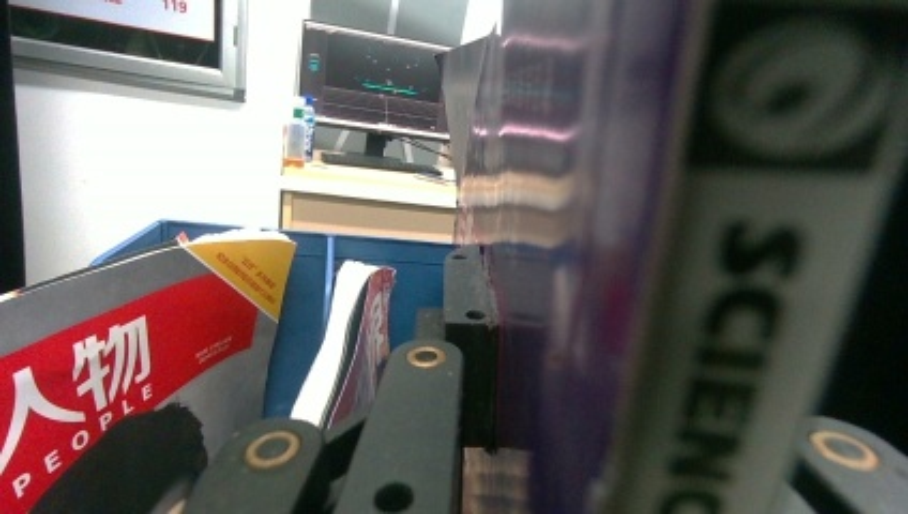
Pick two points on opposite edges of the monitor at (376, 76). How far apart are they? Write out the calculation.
Actual size ≈ 34.8 cm
Endpoints: (366, 132), (384, 36)
Size in the image = √((384 − 366)² + (132 − 36)²) = 98 px
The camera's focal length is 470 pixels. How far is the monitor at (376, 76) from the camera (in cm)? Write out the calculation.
Depth = focal length × actual size ÷ size in the image = 470 × 34.8 ÷ 98 = 166.9 cm
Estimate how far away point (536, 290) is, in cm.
7.0
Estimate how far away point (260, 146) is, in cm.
128.9
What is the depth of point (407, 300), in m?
0.273
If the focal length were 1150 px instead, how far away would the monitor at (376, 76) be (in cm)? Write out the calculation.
Depth = focal length × actual size ÷ size in the image = 1150 × 34.8 ÷ 98 = 408.4 cm
